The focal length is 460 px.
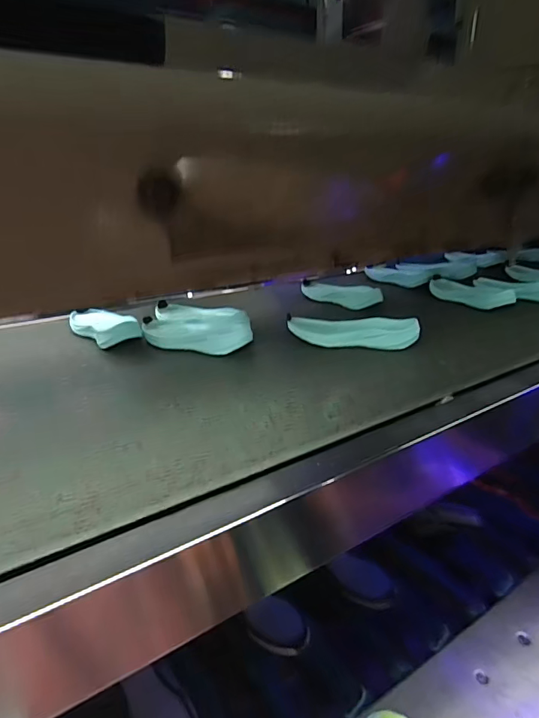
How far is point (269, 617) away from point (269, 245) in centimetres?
67.9

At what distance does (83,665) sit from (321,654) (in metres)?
0.36

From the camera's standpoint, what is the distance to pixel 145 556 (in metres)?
0.34

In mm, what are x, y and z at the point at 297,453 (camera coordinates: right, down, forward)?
(29, 98, 469)

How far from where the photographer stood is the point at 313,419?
53.5cm

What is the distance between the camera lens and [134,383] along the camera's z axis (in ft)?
2.11

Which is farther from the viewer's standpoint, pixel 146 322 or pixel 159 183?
pixel 146 322

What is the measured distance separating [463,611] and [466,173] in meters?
0.83

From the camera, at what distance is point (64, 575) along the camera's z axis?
0.32m

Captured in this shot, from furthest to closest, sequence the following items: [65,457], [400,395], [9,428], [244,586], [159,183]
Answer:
[244,586] > [400,395] > [9,428] > [65,457] > [159,183]

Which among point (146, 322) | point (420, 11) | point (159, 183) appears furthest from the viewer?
point (420, 11)

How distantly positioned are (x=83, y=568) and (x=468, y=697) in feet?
2.05

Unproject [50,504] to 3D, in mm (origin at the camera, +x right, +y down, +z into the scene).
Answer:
(-192, 127, 399)

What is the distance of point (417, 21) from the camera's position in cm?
101.5

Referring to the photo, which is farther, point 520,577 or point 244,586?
point 520,577

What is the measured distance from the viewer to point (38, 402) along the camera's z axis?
0.59m

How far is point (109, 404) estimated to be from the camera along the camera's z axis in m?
0.58

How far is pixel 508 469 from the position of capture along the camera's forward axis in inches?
44.06

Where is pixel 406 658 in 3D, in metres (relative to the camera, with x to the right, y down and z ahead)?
(0.221, 0.484, 0.735)

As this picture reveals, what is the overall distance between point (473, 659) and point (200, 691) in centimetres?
41.3

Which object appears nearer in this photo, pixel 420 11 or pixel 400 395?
pixel 400 395

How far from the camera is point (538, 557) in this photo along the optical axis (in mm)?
945

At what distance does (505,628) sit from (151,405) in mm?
695
